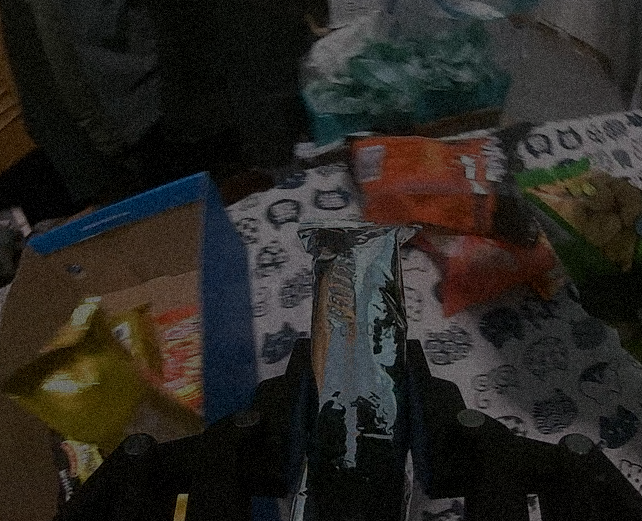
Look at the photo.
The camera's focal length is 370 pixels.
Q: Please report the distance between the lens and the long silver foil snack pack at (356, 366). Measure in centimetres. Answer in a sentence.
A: Relative to the camera, the long silver foil snack pack at (356, 366) sits at a depth of 9.8 cm.
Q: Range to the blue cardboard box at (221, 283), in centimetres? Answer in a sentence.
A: The blue cardboard box at (221, 283) appears at a camera distance of 25.0 cm.
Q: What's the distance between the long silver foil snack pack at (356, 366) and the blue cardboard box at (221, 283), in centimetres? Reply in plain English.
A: Straight-line distance, the long silver foil snack pack at (356, 366) to the blue cardboard box at (221, 283): 17.3 cm.
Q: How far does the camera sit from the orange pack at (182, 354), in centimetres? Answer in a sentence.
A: From the look of it, the orange pack at (182, 354) is 25.7 cm from the camera.
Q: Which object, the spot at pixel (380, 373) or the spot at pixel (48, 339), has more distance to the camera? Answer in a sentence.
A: Depth comparison of the spot at pixel (380, 373) and the spot at pixel (48, 339): the farther is the spot at pixel (48, 339).
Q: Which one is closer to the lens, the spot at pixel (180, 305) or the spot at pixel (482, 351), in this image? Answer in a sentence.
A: Looking at the spot at pixel (180, 305) and the spot at pixel (482, 351), what sits nearer the lens is the spot at pixel (482, 351).
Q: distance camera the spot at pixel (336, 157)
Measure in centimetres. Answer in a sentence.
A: The distance from the camera to the spot at pixel (336, 157) is 51.8 cm.
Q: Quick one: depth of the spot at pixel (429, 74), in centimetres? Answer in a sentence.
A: The spot at pixel (429, 74) lies at roughly 44.6 cm from the camera.
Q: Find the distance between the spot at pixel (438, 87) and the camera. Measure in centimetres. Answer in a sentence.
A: The estimated depth of the spot at pixel (438, 87) from the camera is 44.8 cm.
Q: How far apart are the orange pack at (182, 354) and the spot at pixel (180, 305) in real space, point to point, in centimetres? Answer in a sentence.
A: The orange pack at (182, 354) and the spot at pixel (180, 305) are 9.3 cm apart.
